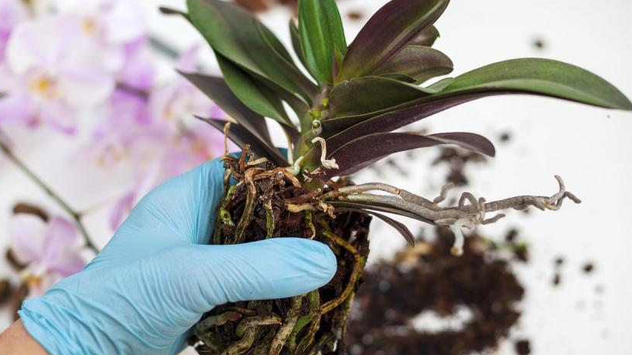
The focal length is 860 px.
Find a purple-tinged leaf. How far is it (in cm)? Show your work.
Position in the image: (397, 143)
Edges: (306, 159), (484, 137)
Size in the image = √((484 − 306)² + (159 − 137)²) = 179 px
Physical size ≈ 7.8 cm
Depth = focal length × physical size / size in the image = 860 × 7.8 / 179 = 37.5 cm
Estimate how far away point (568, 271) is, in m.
0.567
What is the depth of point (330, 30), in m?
0.396
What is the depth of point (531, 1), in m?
0.691
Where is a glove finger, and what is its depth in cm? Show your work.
Position in the image: (259, 270)
Edges: (192, 279), (336, 262)
Size in the image = √((336 − 192)² + (279 − 262)²) = 145 px
Physical size ≈ 6.4 cm
Depth = focal length × physical size / size in the image = 860 × 6.4 / 145 = 38.0 cm
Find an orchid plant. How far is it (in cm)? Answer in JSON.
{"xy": [335, 151], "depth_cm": 38.4}
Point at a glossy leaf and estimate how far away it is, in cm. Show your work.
Position in the image: (481, 88)
Edges: (322, 125), (613, 86)
Size in the image = √((613 − 322)² + (125 − 86)²) = 294 px
Physical size ≈ 11.7 cm
Depth = focal length × physical size / size in the image = 860 × 11.7 / 294 = 34.2 cm
